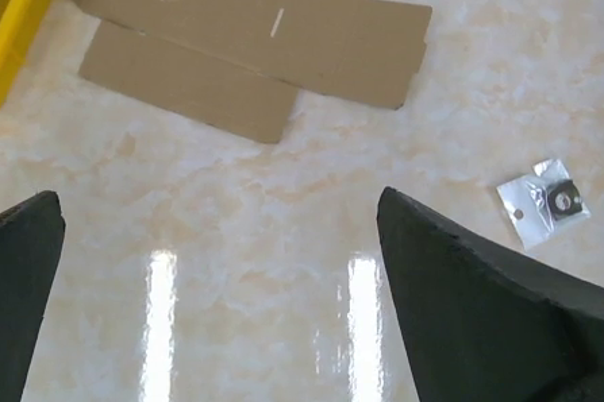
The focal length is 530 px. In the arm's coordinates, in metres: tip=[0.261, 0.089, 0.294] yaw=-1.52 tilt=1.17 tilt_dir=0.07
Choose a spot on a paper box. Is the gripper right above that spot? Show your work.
Paper box: at (261, 22)
Going straight down, the gripper lands at: (242, 258)
Gap right in the picture: about 0.017 m
Gap up in the picture: about 0.202 m
Picture right, in the arm's axes = (cos(yaw), sin(yaw)) = (cos(-1.52), sin(-1.52)) = (0.051, -0.999)
Picture up, in the arm's axes = (-sin(yaw), cos(yaw)) = (0.999, 0.051)
Move = gap right * picture right + gap up * picture up = 0.017 * (0.051, -0.999) + 0.202 * (0.999, 0.051) = (0.203, -0.007) m
Target = tip + move = (0.261, 0.089) + (0.203, -0.007) = (0.464, 0.082) m
Length of the move = sqrt(0.203^2 + (-0.007)^2) = 0.203 m
Lined up (within 0.02 m)? 0.203 >= 0.02, so no
